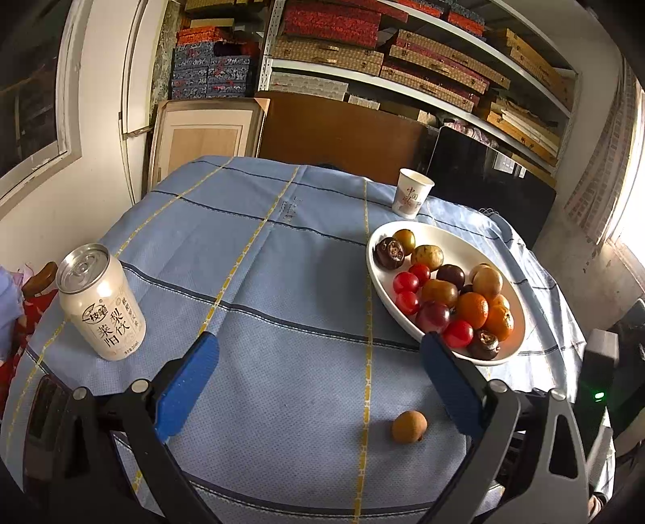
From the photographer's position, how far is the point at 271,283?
270 mm

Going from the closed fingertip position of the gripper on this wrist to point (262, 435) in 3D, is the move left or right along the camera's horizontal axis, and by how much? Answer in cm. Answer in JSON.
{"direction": "left", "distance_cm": 4.3}

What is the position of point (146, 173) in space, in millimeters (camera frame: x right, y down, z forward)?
(-1056, -561, 1174)

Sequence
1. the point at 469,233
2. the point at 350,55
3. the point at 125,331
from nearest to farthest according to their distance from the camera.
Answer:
the point at 125,331, the point at 469,233, the point at 350,55

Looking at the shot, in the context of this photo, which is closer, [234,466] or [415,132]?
[234,466]

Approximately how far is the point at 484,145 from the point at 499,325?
1.207m

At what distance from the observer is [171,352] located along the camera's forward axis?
18.3cm

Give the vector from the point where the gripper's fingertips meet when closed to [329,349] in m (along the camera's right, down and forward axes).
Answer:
(0.010, 0.044, 0.093)

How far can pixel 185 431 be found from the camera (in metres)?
0.137

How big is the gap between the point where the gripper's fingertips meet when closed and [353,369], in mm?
105

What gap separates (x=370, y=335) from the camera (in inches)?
9.55

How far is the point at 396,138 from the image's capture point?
1.110m

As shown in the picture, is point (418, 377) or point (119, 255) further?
point (119, 255)

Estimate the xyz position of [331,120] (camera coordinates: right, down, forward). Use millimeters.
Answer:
(61, -726, 1088)

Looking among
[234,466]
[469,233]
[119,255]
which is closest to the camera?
[234,466]

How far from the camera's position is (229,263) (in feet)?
0.915

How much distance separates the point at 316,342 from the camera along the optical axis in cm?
22.6

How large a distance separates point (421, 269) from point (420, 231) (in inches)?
4.49

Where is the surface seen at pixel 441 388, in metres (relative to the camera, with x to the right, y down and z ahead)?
(0.051, 0.051, 0.085)

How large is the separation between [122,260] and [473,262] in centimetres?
51.9

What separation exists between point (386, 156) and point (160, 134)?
1255 millimetres

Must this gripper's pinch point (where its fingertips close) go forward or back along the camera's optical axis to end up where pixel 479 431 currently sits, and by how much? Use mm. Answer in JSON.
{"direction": "back", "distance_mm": 77}

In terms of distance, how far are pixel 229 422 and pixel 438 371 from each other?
0.508ft

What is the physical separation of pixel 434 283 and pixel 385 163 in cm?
110.6

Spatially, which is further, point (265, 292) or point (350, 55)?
point (350, 55)

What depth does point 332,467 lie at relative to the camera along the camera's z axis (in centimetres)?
14.1

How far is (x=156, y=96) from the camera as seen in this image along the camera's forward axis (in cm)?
95.2
